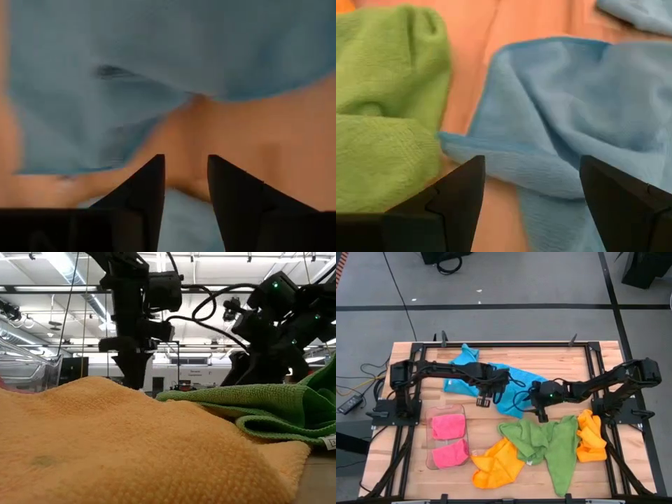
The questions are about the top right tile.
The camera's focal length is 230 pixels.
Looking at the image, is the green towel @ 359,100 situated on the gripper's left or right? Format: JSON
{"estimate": "left"}
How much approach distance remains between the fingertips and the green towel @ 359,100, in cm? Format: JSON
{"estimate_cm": 2.9}
